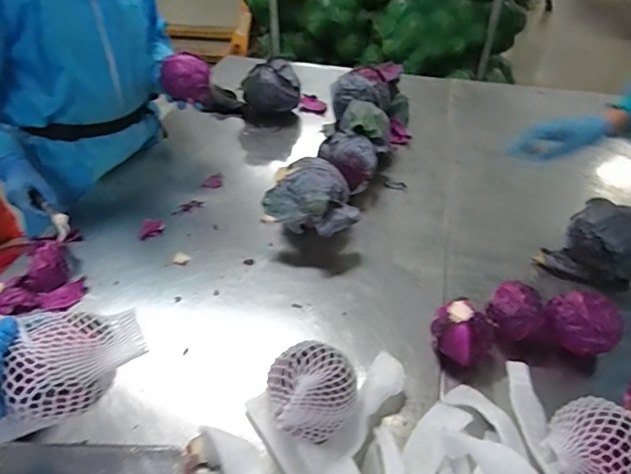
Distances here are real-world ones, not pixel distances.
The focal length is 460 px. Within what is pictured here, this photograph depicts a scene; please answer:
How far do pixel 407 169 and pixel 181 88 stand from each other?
576 mm

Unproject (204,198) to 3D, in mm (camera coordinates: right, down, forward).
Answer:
(-254, -87, 1057)

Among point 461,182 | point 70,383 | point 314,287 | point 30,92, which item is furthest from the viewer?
point 461,182

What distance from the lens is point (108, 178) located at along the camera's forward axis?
1095 millimetres

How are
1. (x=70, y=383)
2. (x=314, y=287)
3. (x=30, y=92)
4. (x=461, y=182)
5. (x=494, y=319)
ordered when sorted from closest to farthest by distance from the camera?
(x=70, y=383) < (x=494, y=319) < (x=314, y=287) < (x=30, y=92) < (x=461, y=182)

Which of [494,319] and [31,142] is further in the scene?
[31,142]

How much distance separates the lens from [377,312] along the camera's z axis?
0.821m

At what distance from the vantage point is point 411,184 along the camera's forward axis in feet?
3.698

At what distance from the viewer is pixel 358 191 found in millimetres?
1049

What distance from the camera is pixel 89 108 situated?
1.032 m

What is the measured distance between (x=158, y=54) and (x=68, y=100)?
0.842 ft

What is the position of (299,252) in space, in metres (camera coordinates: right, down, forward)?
(-0.033, 0.032, 0.936)

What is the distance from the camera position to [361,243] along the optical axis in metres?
0.953

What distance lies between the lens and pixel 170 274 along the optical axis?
0.868 metres

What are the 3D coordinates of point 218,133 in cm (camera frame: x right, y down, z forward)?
(-27.0, -28.8, 128.3)

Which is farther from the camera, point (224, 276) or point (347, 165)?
point (347, 165)

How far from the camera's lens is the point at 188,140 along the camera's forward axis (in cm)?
124.4

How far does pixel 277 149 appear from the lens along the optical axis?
126.8 cm

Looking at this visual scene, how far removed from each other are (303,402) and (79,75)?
847 millimetres

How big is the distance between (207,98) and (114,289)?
27.81 inches

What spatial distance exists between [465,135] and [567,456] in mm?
963

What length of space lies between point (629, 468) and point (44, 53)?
1.173 m
